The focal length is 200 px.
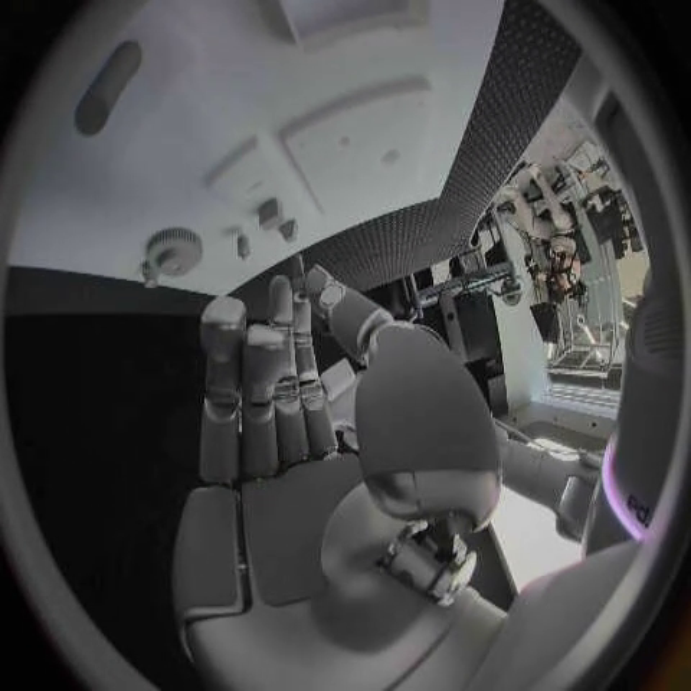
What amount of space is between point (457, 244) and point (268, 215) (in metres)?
0.472

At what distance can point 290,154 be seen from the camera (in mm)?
121

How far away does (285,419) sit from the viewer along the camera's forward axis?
0.327ft

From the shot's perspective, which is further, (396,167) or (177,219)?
(396,167)

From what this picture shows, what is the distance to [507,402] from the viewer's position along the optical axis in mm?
2721

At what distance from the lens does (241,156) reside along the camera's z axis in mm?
106

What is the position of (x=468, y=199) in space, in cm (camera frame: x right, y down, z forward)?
(21.2, -19.1, 24.4)

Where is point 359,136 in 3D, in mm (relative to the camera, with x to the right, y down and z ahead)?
(15, -130, 118)

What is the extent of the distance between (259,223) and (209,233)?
0.211 ft

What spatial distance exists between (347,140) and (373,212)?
0.411 feet

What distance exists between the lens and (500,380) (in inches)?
112.33

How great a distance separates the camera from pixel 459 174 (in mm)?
190

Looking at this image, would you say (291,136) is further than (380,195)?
No

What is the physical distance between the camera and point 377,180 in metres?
0.177

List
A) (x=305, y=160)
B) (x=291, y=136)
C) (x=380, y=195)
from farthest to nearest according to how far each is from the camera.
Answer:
(x=380, y=195) > (x=305, y=160) > (x=291, y=136)

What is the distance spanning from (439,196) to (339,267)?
0.227 m

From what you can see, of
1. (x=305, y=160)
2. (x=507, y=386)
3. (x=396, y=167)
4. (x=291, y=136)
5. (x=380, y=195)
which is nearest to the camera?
(x=291, y=136)

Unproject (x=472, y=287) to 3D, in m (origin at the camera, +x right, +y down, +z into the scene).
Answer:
(0.772, -0.268, 0.956)

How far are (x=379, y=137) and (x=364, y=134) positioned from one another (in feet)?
0.045

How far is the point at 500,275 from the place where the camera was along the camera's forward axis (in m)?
0.859

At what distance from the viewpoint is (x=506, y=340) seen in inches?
101.41

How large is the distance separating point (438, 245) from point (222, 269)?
0.457 m

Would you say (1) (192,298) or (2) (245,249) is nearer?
(2) (245,249)
